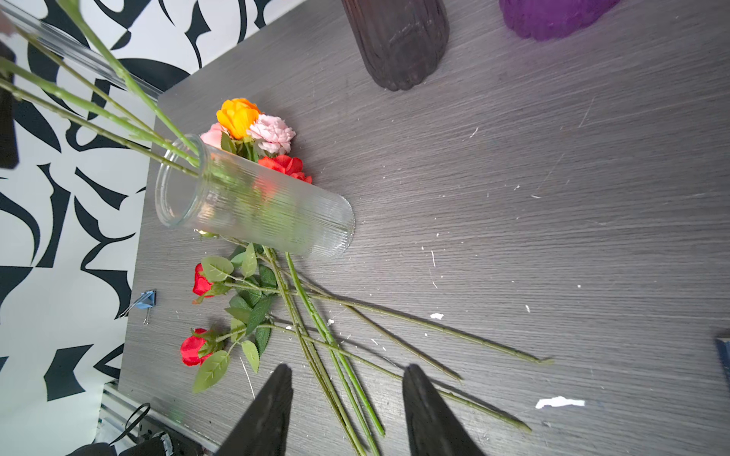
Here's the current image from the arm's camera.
quick one: does the red rose at <194, 342> move right or left to get to the stem at <452, 396>? -> right
Where is the red rose at <194, 342> relative to the purple vase at <541, 19> in the image, left or right? -> left
Which way does the red rose at <194, 342> need to move relative to the camera to reach the stem at <452, 396>, farther or closer? -> closer
What's the vertical direction in the image for the gripper to approach the stem at <452, 396>? -> down
